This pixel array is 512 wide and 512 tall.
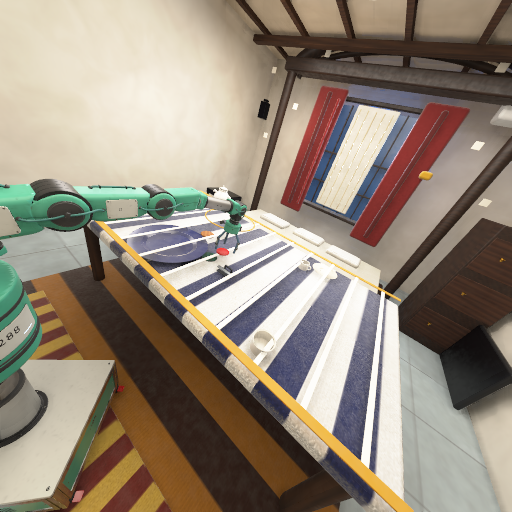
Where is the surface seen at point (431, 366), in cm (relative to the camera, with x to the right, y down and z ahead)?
(199.3, 125.5, 213.5)

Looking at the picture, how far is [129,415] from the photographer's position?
1104mm

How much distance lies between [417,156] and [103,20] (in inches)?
149.25

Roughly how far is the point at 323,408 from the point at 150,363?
1.23 metres

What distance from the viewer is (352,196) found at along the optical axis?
3.06 m

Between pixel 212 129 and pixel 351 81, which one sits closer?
pixel 351 81

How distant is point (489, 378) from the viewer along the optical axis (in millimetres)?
1616

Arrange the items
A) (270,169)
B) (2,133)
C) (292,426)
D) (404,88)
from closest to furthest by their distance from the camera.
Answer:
(292,426) → (2,133) → (404,88) → (270,169)

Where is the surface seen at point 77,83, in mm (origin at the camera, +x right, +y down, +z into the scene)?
(-1805, -1745, 1901)

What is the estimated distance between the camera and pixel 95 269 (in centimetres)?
174.4

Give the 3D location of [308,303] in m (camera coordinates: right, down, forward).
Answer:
(0.331, 0.300, 1.187)

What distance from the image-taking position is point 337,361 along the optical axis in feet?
2.91

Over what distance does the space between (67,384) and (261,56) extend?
4.96m

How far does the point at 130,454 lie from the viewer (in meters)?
0.97

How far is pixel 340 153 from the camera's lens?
9.776ft

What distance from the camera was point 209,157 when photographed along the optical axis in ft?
11.71

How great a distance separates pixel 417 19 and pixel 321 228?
2837 mm

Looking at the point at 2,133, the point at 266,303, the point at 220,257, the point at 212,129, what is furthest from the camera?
the point at 212,129

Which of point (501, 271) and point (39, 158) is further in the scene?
point (39, 158)

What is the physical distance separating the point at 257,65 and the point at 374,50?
200.1cm

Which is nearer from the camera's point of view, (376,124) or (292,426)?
(292,426)

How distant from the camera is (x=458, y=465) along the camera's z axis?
4.538ft

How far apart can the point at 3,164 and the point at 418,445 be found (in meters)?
4.33
